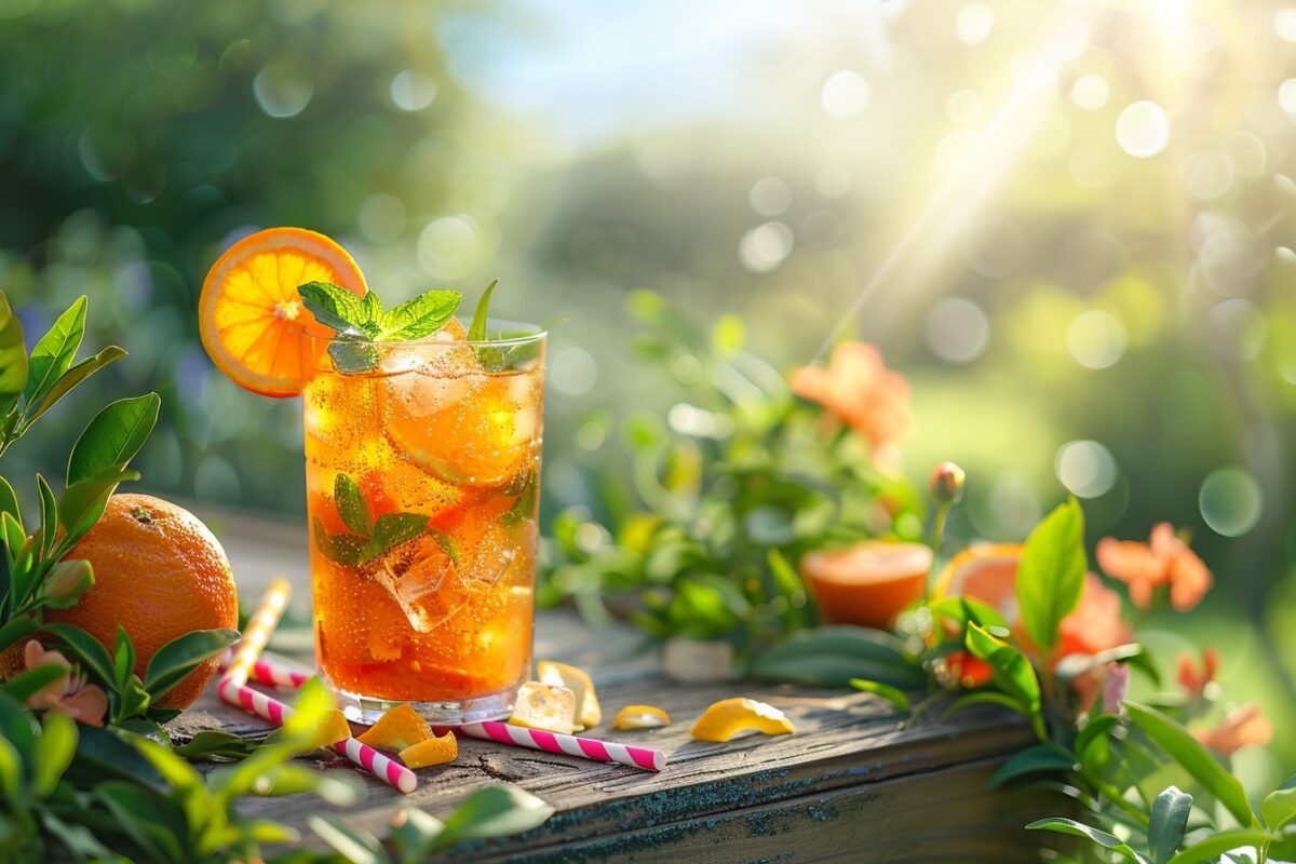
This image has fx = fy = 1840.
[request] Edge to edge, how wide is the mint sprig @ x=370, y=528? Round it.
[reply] 3 cm
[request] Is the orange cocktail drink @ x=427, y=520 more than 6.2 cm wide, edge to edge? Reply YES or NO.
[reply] YES
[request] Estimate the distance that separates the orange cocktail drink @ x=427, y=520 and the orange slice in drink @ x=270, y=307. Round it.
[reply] 10 cm
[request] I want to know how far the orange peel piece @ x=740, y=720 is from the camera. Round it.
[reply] 67 cm
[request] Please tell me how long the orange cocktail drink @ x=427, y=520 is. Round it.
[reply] 13 cm
